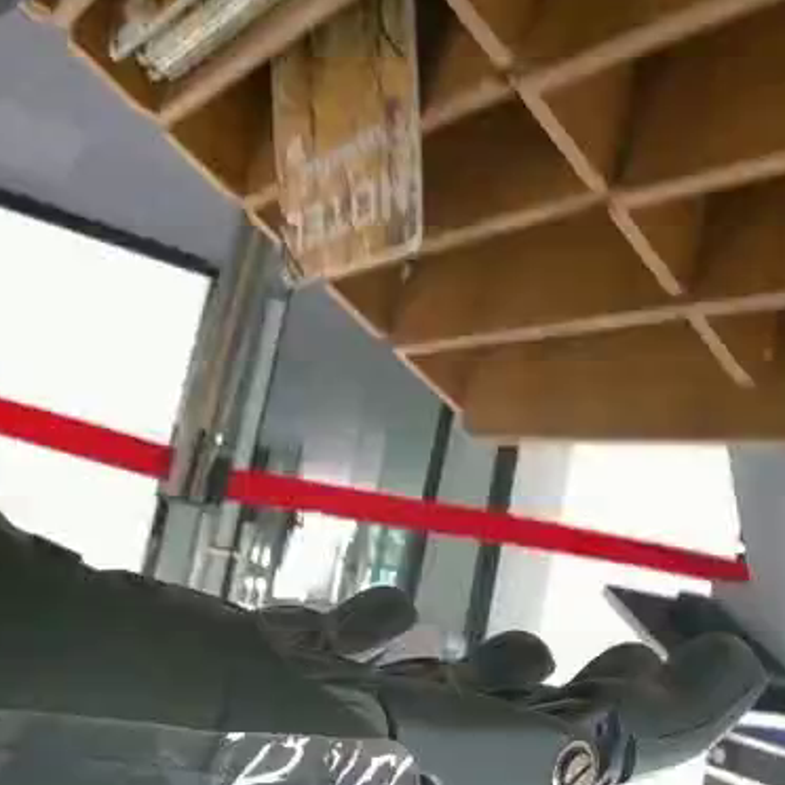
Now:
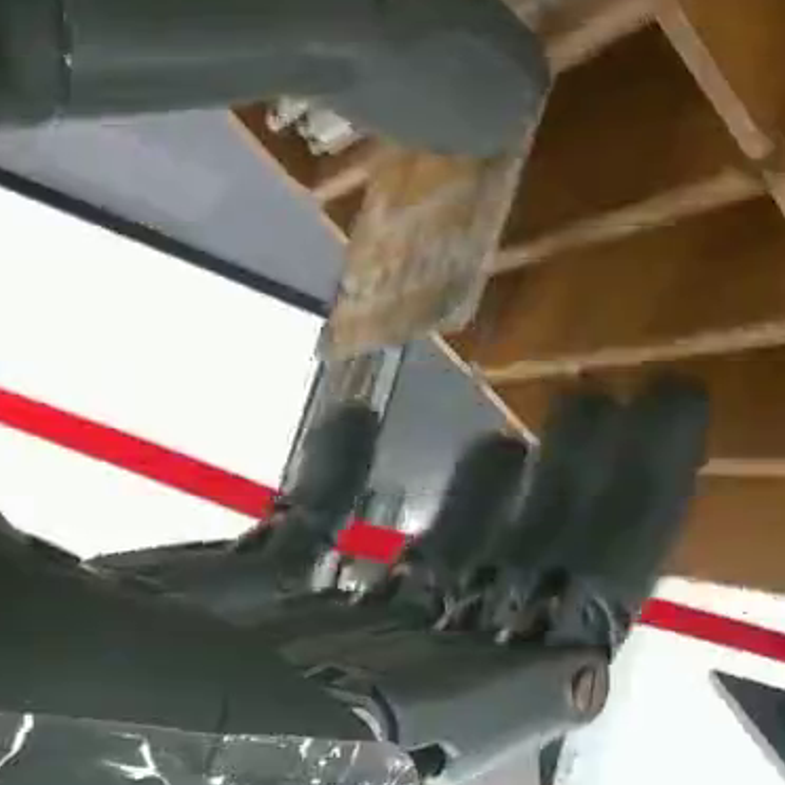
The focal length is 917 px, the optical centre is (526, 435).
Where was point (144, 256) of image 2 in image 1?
[1, 219]
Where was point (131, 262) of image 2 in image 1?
out of view
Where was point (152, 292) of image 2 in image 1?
[14, 257]
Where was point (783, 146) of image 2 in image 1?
[521, 55]
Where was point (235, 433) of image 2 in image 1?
[117, 399]
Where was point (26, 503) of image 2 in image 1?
out of view
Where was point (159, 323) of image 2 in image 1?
[25, 290]
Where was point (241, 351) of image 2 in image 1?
[116, 313]
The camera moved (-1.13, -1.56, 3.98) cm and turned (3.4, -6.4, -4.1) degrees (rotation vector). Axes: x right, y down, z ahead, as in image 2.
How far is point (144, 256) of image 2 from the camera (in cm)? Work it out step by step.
Same point in image 1: (1, 219)
Lens distortion: small
Corrected for the turn = (1, 219) rotated by (-3.4, 6.4, 4.1) degrees = (148, 255)
Parallax in x = 148 - 144 = 4 px, too small to triangulate
Depth ≈ 276.5 cm
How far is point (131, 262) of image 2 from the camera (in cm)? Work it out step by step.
Same point in image 1: out of view, so can't triangulate
Depth ≈ 274.9 cm
